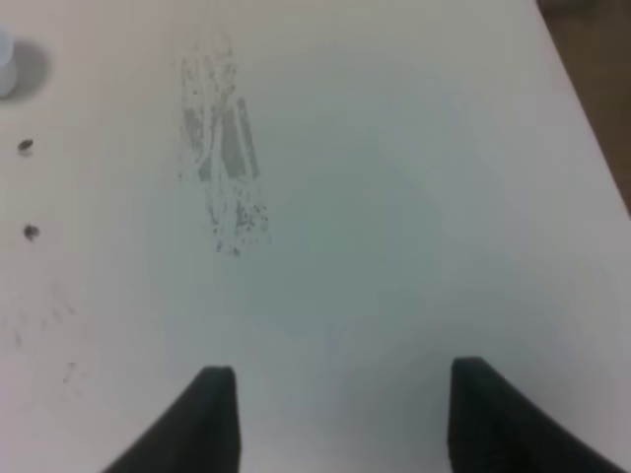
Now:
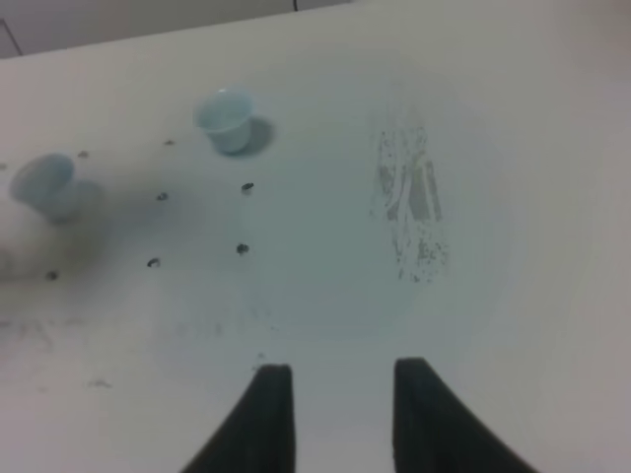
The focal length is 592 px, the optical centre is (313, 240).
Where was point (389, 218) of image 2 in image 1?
[202, 178]
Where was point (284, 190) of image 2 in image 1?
[73, 147]
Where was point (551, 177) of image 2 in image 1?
[369, 115]
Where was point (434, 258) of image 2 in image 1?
[253, 224]
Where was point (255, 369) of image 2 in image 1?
[66, 382]
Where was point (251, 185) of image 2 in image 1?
[30, 143]
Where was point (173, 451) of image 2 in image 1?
out of view
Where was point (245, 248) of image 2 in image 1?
[35, 231]
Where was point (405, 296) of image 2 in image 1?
[226, 274]
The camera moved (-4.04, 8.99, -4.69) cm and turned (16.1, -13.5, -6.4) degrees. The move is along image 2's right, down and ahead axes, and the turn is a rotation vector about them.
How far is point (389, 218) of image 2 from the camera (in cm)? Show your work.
Match in image 1: (202, 178)
Lens distortion: small
Without the rotation = (202, 178) rotated by (-16.1, 13.5, 6.4) degrees = (341, 342)
Shift in y = 342 - 218 = 124 px
Pixels from centre = 342 - 240 = 102 px
Depth = (focal length * move down - pixels from centre * move ahead) / shift = (592 * 8.99 - 102 * (-4.69)) / 124 = (5322.08 - (-478.38)) / 124 = 5800.46 / 124 = 46.8 cm
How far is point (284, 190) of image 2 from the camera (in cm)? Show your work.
Match in image 1: (73, 147)
Lens distortion: small
Without the rotation = (73, 147) rotated by (-16.1, 13.5, 6.4) degrees = (227, 299)
Shift in y = 299 - 190 = 109 px
Pixels from centre = 299 - 240 = 59 px
Depth = (focal length * move down - pixels from centre * move ahead) / shift = (592 * 8.99 - 59 * (-4.69)) / 109 = (5322.08 - (-276.71)) / 109 = 5598.79 / 109 = 51.4 cm
